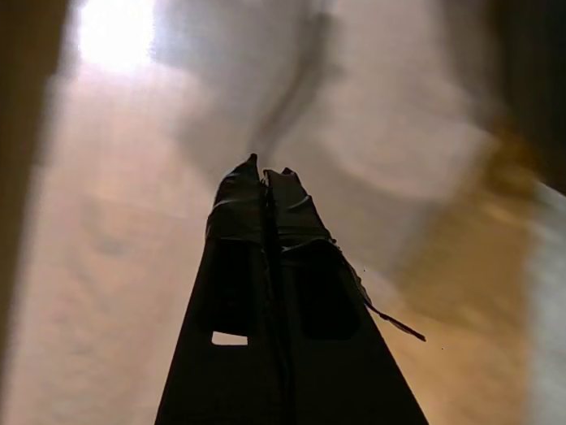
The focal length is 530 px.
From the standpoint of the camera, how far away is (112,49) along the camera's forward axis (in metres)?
0.427

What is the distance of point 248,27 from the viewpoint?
1.450 ft

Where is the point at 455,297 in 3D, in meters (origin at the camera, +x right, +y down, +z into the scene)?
(0.208, 0.104, 0.676)

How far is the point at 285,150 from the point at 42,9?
25.9cm

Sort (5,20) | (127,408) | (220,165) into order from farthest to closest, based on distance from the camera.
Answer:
1. (127,408)
2. (220,165)
3. (5,20)

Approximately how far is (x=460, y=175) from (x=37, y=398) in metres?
0.606

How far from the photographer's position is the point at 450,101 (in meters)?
0.541

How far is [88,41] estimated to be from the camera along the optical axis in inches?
16.54

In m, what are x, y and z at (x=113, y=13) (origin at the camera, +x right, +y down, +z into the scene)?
(-0.137, -0.163, 0.410)

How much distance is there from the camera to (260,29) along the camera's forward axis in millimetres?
446

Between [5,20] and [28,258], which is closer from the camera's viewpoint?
[5,20]

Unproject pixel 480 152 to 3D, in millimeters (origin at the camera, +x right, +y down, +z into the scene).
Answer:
(203, -63, 577)

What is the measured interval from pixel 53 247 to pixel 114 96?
20.4cm

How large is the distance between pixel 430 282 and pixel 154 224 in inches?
13.34

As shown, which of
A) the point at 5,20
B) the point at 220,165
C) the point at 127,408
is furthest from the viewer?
the point at 127,408

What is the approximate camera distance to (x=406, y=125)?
54.9cm

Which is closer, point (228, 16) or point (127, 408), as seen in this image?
point (228, 16)

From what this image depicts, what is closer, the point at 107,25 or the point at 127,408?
the point at 107,25

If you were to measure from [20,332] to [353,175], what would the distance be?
443mm

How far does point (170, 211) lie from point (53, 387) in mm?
323

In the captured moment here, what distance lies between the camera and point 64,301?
60.1cm

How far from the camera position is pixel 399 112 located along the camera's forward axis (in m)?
0.539

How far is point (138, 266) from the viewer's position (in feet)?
1.943
